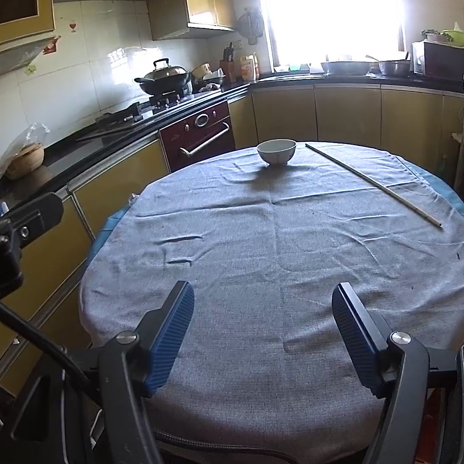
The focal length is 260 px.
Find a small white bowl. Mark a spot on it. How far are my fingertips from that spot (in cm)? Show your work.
Where the fingertips would meet: pixel (262, 288), depth ≈ 12.9 cm
Small white bowl: pixel (276, 151), depth ≈ 77.3 cm
Ahead = object depth - fingertip depth = 77.3 - 12.9 = 64.4 cm
Right of the fingertips ≈ 4.7 cm
Down from the fingertips ≈ -22.7 cm
Distance = sqrt(ahead^2 + right^2 + down^2) = sqrt(64.4^2 + 4.7^2 + (-22.7)^2) = 68.4 cm
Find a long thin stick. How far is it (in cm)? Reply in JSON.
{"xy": [405, 202], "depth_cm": 50.9}
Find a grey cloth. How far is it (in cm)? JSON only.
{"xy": [264, 241], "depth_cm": 47.8}
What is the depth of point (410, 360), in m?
0.063
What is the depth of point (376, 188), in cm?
58.0
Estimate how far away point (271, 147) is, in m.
0.781
